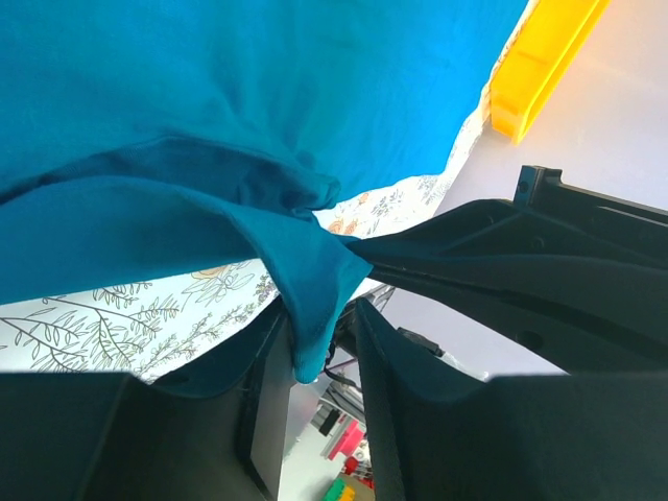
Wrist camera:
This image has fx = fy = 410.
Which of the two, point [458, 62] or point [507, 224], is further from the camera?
point [458, 62]
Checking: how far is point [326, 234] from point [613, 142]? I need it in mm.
758 mm
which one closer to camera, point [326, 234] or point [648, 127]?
point [326, 234]
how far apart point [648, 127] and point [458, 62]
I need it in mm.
535 mm
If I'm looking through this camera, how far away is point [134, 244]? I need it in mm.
133 mm
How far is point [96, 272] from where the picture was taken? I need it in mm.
128 mm
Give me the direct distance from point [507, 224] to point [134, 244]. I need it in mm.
149 mm
